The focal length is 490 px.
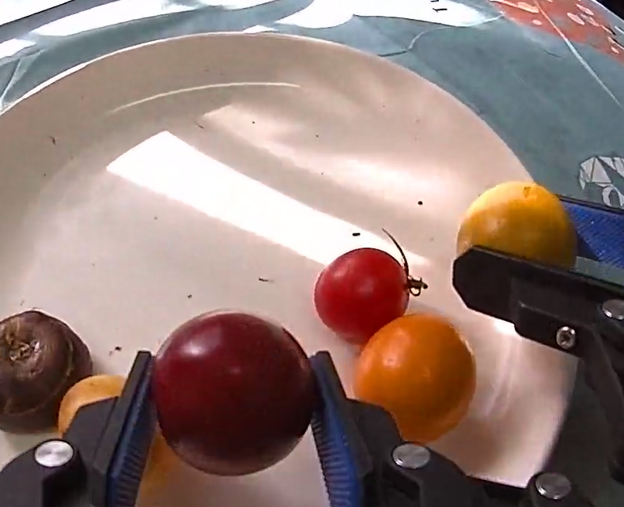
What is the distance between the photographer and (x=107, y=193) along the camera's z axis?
19.9cm

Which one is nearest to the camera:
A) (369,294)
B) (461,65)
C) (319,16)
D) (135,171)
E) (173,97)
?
(369,294)

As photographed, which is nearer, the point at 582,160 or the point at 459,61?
the point at 582,160

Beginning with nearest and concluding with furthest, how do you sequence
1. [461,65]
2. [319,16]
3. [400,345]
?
[400,345]
[461,65]
[319,16]

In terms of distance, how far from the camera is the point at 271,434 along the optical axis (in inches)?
3.85

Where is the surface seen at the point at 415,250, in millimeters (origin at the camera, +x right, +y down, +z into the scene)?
(42, -1, 194)

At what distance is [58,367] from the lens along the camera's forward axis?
132 mm

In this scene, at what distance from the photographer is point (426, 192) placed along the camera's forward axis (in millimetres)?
210

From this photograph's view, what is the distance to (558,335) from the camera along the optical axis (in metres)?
0.099

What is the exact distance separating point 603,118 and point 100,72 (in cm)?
28.8

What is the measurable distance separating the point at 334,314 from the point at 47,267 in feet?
0.381

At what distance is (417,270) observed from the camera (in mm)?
189

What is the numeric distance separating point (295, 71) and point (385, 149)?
0.061 metres

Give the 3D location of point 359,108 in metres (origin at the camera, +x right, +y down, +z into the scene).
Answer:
(0.025, -0.070, 0.231)

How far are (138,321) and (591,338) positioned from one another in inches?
5.70

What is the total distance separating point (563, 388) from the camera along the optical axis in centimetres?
13.4

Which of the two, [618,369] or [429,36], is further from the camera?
[429,36]

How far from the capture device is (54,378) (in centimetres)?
12.9

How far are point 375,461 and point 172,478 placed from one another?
82 millimetres

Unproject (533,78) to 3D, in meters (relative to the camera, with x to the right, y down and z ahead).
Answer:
(0.141, -0.105, 0.266)

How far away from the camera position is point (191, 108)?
23.0 cm

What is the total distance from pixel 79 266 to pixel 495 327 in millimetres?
162

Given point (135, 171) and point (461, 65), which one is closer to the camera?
point (135, 171)
